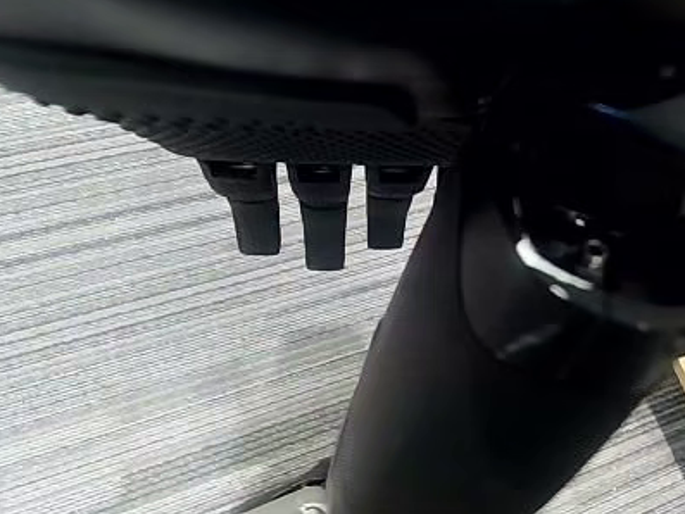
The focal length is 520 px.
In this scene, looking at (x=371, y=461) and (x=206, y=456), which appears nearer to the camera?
(x=371, y=461)

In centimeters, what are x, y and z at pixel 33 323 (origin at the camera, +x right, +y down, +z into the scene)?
(-30.8, 6.7, 54.8)

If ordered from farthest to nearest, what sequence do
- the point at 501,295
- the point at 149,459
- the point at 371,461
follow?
the point at 149,459 > the point at 371,461 > the point at 501,295

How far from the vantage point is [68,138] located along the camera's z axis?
60.9cm

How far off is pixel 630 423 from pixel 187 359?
49.1cm

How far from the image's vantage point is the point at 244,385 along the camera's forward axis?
21.43 inches

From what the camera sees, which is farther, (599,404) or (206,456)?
(206,456)

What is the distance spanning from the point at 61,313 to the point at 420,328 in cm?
57.4

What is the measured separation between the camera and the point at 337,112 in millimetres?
62

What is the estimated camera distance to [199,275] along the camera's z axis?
57.6cm

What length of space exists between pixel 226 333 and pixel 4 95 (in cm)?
37.2

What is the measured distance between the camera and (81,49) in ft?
0.178

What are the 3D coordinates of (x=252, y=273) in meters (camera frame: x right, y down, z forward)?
(-0.098, 0.019, 0.582)

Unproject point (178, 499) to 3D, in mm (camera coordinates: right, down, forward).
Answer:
(-156, 232, 510)

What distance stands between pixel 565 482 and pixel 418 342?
2.6cm

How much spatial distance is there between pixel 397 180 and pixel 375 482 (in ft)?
0.193

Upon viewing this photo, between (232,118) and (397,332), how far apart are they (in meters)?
0.034

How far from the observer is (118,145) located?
61.2cm

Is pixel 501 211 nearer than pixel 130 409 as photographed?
Yes

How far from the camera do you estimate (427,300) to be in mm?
61

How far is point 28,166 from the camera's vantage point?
595 mm

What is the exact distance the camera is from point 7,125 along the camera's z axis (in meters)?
0.608

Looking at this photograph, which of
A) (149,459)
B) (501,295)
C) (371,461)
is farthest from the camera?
(149,459)
